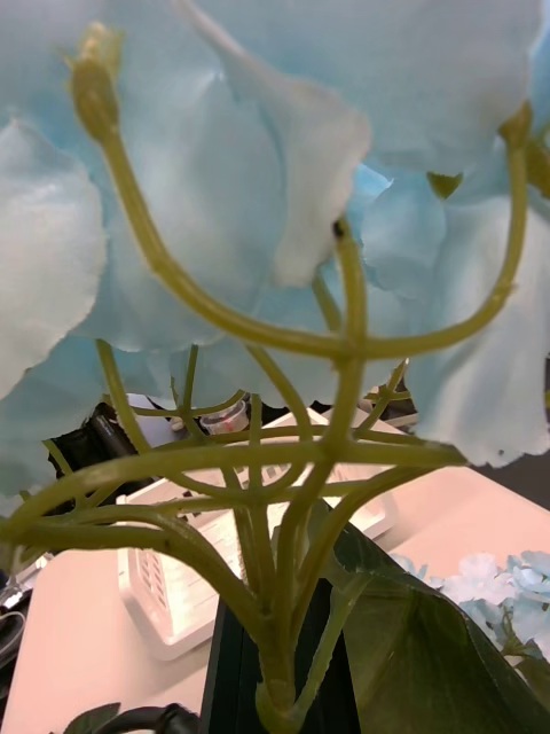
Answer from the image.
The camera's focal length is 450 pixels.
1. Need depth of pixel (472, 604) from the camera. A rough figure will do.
15 inches
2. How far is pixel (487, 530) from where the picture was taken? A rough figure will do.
23 inches
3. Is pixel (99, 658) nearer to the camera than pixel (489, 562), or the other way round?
Pixel (489, 562)
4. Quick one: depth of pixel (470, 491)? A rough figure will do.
26 inches
